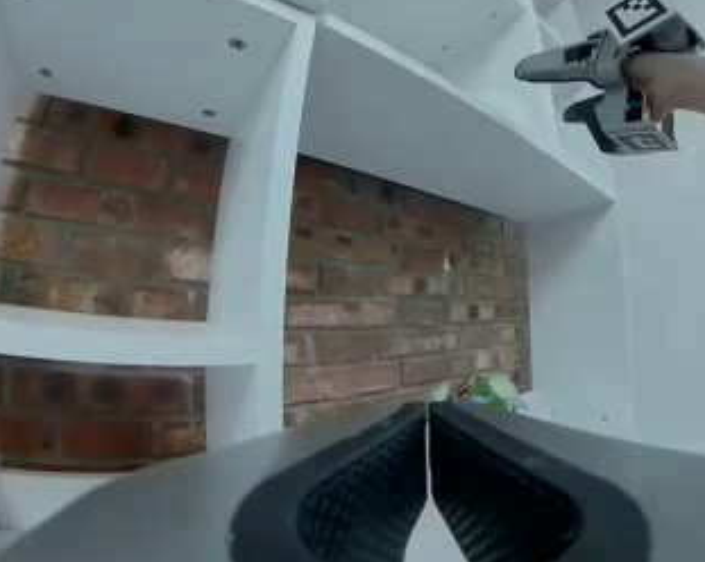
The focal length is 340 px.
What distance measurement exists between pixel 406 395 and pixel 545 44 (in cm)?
77.0

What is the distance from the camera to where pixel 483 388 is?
446 mm

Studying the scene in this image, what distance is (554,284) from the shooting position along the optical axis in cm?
70.7

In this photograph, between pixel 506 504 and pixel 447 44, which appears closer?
pixel 506 504

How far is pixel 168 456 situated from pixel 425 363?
0.47 meters

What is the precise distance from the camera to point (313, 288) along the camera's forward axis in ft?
1.85

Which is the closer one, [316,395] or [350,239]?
[316,395]

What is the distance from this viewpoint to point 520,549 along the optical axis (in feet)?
0.21

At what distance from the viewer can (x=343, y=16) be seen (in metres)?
0.54

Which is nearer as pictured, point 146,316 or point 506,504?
point 506,504

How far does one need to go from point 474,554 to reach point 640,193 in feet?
3.06

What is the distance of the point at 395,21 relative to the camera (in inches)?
21.26

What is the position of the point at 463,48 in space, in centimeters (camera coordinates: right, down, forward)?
(21.5, -48.2, 58.4)

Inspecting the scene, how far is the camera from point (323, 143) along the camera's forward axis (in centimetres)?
45.1

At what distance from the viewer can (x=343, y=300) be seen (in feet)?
1.94

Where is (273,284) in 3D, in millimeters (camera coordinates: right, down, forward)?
(-47, 2, 208)

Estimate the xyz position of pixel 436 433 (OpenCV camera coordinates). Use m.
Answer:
(0.025, 0.049, 0.104)

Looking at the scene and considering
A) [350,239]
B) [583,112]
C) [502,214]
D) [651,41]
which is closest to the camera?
[651,41]

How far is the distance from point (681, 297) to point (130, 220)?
1122mm

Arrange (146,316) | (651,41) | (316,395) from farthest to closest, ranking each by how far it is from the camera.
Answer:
(316,395)
(146,316)
(651,41)

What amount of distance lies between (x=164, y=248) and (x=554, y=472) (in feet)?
1.63

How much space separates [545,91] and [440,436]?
0.57m

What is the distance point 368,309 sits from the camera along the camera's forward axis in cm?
61.6
